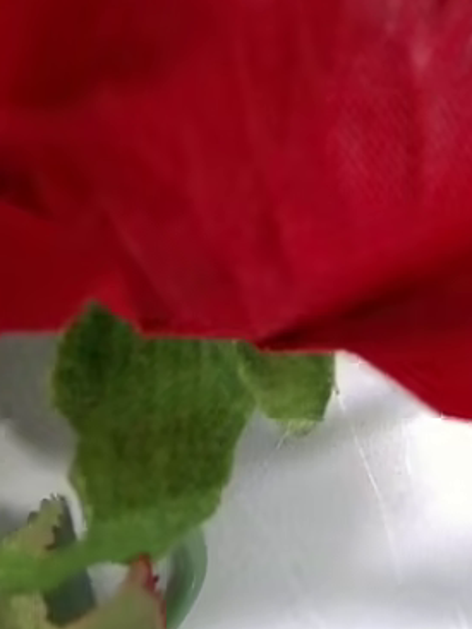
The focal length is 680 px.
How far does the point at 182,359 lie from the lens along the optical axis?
5.5 cm

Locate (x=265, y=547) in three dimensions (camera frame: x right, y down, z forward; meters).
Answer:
(0.005, 0.037, 0.108)

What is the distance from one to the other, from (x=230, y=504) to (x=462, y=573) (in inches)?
1.56

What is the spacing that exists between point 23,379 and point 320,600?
0.059 m

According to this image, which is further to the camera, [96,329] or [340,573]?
[340,573]

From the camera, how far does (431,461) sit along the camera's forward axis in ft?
0.330

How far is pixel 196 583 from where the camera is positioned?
0.111 metres

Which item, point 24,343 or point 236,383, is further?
point 24,343

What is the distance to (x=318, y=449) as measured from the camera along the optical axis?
0.101 meters

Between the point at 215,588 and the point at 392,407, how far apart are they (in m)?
0.043

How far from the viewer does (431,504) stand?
0.103m

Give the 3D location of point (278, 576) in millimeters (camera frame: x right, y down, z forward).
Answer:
(7, 43, 109)

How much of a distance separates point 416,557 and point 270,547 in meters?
0.024

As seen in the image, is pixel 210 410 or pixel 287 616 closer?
pixel 210 410

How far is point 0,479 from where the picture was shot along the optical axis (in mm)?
107

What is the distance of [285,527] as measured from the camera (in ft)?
0.348

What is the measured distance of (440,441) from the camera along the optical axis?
99 mm

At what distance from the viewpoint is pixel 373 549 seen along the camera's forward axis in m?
0.107

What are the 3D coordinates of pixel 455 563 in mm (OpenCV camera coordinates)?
(35, 40, 106)

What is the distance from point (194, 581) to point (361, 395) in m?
0.042

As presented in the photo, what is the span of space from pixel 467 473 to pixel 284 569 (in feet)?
0.109
